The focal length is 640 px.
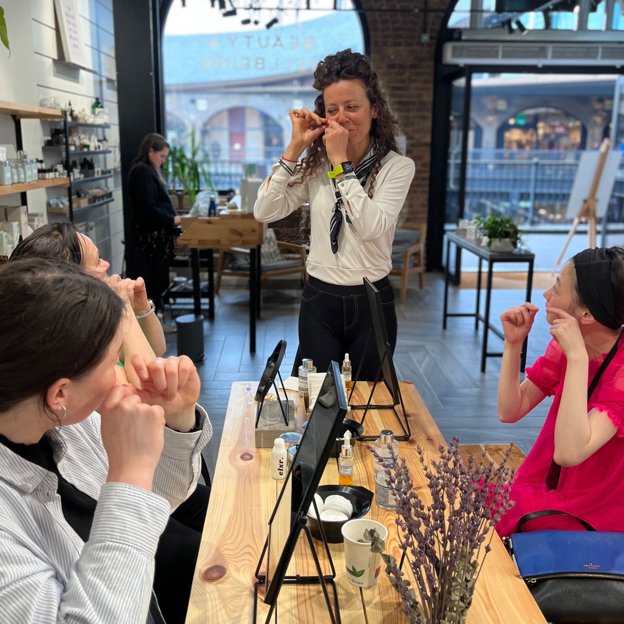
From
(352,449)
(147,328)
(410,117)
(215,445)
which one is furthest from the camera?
(410,117)

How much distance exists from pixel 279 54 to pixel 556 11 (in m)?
3.37

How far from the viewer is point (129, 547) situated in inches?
36.1

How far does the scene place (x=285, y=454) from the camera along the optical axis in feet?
5.14

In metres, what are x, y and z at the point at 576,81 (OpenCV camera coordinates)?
(4.83, -4.21, 11.58)

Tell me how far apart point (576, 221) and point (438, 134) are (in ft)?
7.09

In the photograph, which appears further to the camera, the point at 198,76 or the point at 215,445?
the point at 198,76

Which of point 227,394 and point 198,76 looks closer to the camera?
point 227,394

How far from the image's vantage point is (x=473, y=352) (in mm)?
4979

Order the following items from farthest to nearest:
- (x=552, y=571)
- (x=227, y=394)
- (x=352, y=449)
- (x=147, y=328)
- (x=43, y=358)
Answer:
(x=227, y=394)
(x=147, y=328)
(x=352, y=449)
(x=552, y=571)
(x=43, y=358)

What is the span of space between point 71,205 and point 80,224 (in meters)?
1.09

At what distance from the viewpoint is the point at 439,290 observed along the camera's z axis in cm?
708

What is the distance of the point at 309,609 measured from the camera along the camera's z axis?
1171 millimetres

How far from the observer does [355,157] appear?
94.8 inches

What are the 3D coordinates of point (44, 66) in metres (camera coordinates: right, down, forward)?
(-2.03, -1.86, 4.83)

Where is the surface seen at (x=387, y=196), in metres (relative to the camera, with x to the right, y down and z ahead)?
(0.27, -0.42, 2.29)

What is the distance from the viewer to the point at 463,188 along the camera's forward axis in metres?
7.28

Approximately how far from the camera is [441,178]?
25.9 feet

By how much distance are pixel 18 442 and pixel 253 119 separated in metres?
8.23

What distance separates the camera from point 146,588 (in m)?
0.92

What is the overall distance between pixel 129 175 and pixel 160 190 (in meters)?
0.29

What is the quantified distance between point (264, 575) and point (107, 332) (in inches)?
23.2

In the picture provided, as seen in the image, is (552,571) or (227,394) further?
(227,394)
